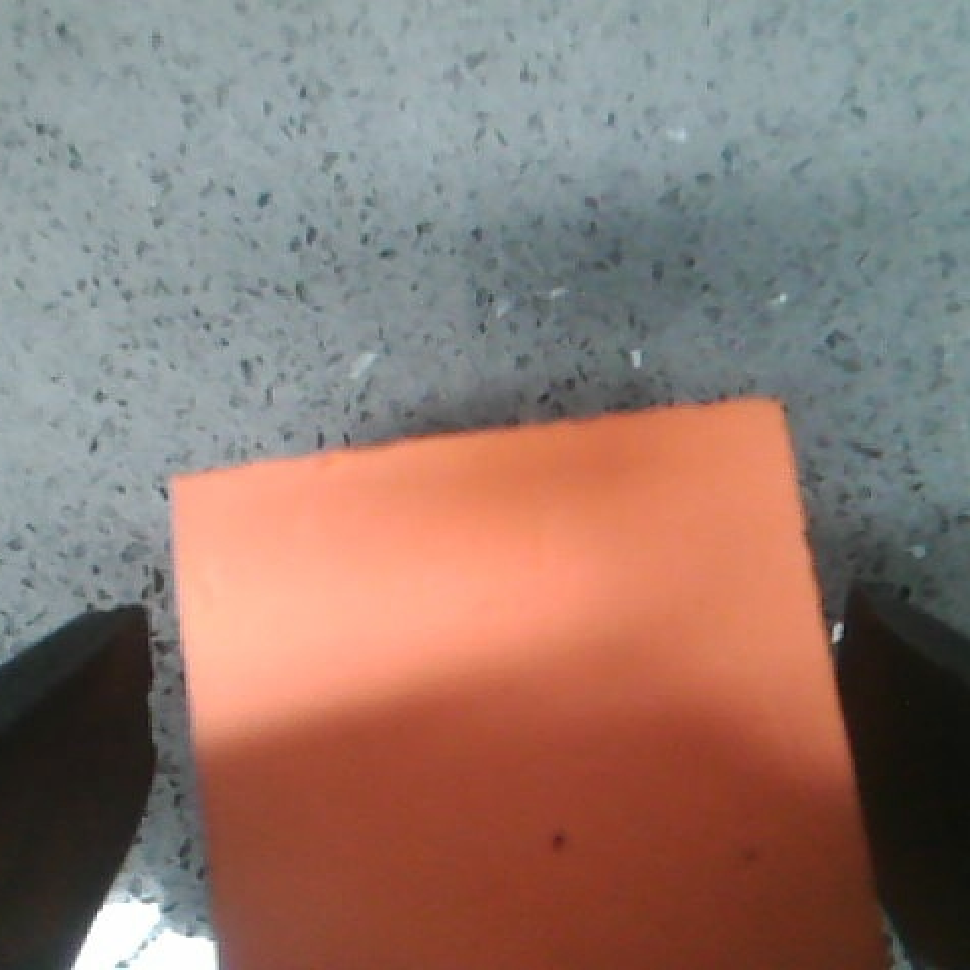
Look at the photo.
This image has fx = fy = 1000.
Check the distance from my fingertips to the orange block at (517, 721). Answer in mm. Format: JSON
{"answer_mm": 30}
